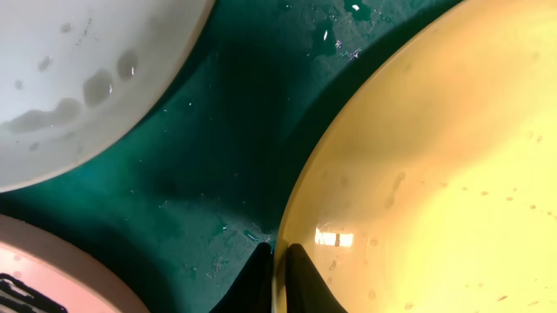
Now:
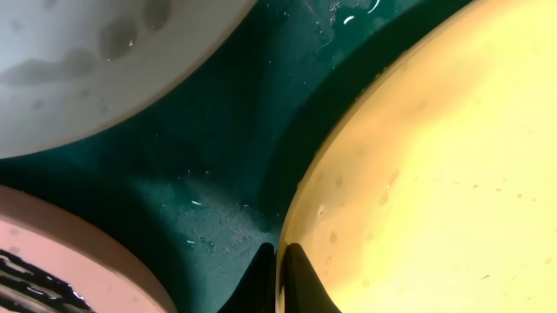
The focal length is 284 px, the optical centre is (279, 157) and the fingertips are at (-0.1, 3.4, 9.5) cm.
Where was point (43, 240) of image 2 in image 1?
[40, 267]
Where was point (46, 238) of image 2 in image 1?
[43, 266]
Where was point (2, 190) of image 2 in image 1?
[3, 219]
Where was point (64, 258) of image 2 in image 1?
[59, 283]
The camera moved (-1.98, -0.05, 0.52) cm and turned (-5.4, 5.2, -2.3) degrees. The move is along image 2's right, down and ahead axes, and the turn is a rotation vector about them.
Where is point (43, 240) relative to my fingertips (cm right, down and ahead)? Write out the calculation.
Same point in image 1: (40, 267)
Lens distortion: small
With the camera's turn undone = (40, 267) rotated by (5.4, -5.2, 2.3) degrees = (-3, 235)
Parallax in x = -3 − 43 = -46 px
Pixels from centre = -3 − 279 = -282 px
Depth = (focal length × move right − pixels from centre × move ahead) ÷ parallax = (284 × (-1.98) − (-282) × 0.52) ÷ (-46) = (-562.32 − (-146.64)) ÷ (-46) = -415.68 ÷ (-46) = 9.0 cm
Right of the camera = (x − centre x) × depth ÷ focal length = (43 − 279) × 9.0 ÷ 284 = -7.5 cm
Down from the camera = (y − centre y) × depth ÷ focal length = (240 − 157) × 9.0 ÷ 284 = 2.6 cm
From the fingertips = (right, down, depth) − fingertips = (-7.5, 2.6, 9.0) − (-0.1, 3.4, 9.5) = (-7.4, -0.8, -0.5) cm
Between the fingers? no
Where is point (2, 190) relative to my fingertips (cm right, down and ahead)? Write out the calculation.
Same point in image 1: (3, 219)
Lens distortion: small
With the camera's turn undone = (3, 219) rotated by (5.4, -5.2, 2.3) degrees = (-49, 184)
Parallax in x = -49 − 2 = -51 px
Pixels from centre = -49 − 279 = -328 px
Depth = (focal length × move right − pixels from centre × move ahead) ÷ parallax = (284 × (-1.98) − (-328) × 0.52) ÷ (-51) = (-562.32 − (-170.56)) ÷ (-51) = -391.76 ÷ (-51) = 7.7 cm
Right of the camera = (x − centre x) × depth ÷ focal length = (2 − 279) × 7.7 ÷ 284 = -7.5 cm
Down from the camera = (y − centre y) × depth ÷ focal length = (190 − 157) × 7.7 ÷ 284 = 0.9 cm
From the fingertips = (right, down, depth) − fingertips = (-7.5, 0.9, 7.7) − (-0.1, 3.4, 9.5) = (-7.4, -2.5, -1.8) cm
Between the fingers? no
